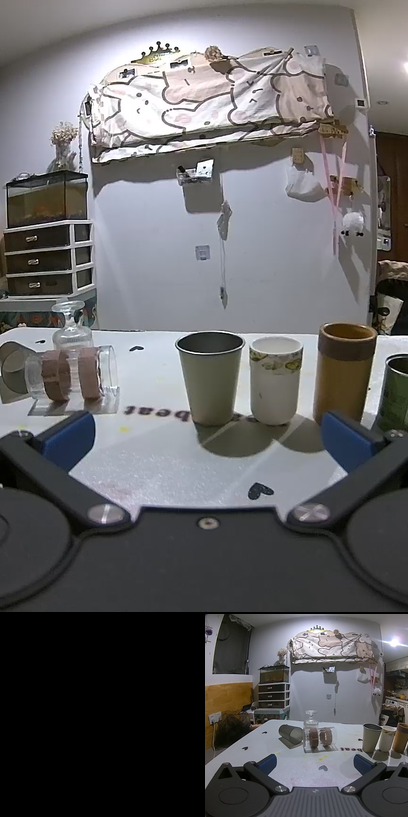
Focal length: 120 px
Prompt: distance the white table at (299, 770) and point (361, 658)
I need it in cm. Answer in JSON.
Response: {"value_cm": 129.6}

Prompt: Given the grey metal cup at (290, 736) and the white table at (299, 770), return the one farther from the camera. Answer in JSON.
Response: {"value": "grey metal cup"}

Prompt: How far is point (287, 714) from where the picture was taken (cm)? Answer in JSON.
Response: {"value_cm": 135.8}

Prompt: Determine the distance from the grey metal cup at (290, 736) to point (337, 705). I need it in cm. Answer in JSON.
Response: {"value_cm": 98.2}

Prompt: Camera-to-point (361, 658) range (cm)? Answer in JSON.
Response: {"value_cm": 109.9}

